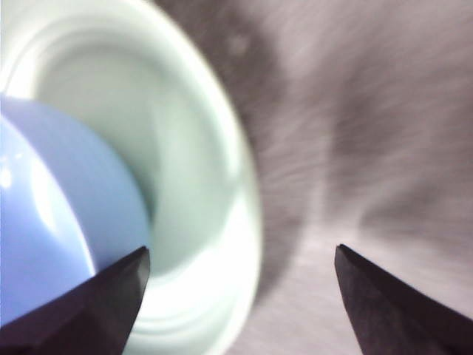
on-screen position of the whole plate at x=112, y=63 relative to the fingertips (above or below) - Above.
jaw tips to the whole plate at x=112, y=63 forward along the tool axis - 6 cm.
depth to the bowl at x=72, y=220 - 11 cm.
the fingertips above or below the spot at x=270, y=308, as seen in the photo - Above.
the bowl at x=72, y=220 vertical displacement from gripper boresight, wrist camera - Up by 2 cm.
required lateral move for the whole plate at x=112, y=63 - Left.
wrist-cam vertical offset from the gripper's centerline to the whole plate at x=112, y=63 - Up by 6 cm.
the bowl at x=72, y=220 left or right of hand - Left.
